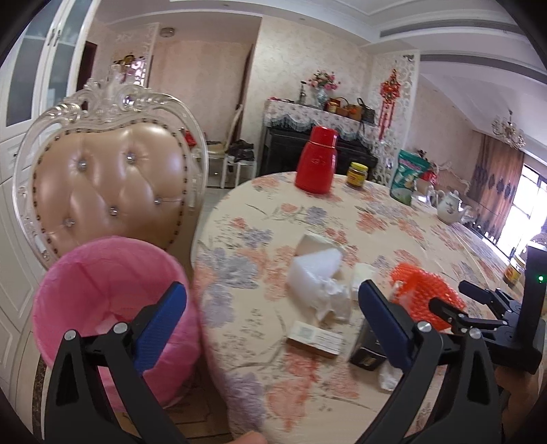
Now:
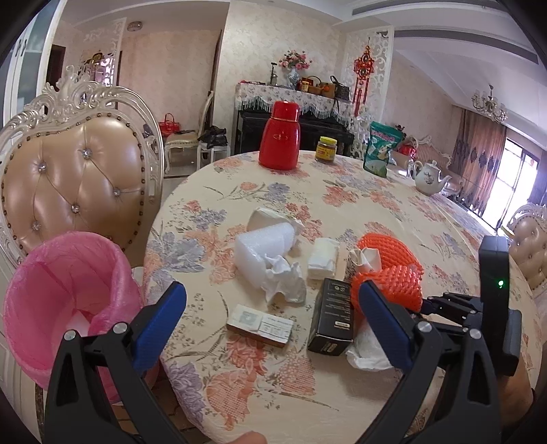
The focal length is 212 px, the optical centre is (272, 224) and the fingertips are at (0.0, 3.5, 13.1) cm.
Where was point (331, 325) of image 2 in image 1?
[373, 341]
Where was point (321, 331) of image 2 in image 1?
[365, 345]
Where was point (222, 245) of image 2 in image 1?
[272, 264]
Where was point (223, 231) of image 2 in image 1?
[271, 251]
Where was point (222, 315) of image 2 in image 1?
[278, 330]
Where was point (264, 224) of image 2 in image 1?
[315, 249]
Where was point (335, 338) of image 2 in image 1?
[376, 353]
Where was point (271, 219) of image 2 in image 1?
[321, 244]
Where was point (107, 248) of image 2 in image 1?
[161, 258]
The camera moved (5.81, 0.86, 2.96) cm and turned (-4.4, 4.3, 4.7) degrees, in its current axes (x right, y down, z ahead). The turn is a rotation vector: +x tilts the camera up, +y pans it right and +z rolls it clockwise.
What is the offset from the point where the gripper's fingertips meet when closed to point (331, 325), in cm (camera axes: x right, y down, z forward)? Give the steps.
Same point in image 1: (373, 341)
Lens distortion: too large to triangulate
Depth by eye: about 18.7 cm
Right of the camera: about 5.8 cm
Down from the camera: about 10.0 cm
Offset = (right, down, depth) - fingertips = (5.8, 10.0, 18.7) - (0.0, 3.5, 13.1) = (5.8, 6.5, 5.6) cm
Between the fingers? no
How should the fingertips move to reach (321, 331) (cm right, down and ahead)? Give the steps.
Same point in image 1: (365, 345)
Lens distortion: too large to triangulate
Depth by eye: about 18.1 cm
Right of the camera: about 4.8 cm
Down from the camera: about 10.2 cm
Offset = (right, down, depth) - fingertips = (4.8, 10.2, 18.1) - (0.0, 3.5, 13.1) = (4.8, 6.7, 5.0) cm
Between the fingers? no
